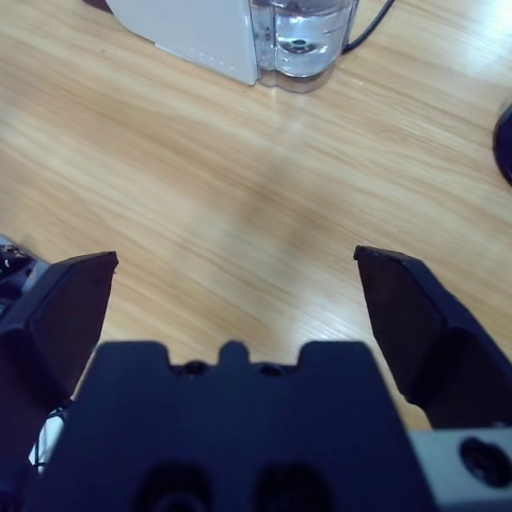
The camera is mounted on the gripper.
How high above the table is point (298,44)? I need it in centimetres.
6.5
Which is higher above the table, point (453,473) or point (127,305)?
point (453,473)
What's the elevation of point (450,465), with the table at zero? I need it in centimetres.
26.4
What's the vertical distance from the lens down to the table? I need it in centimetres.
31.3
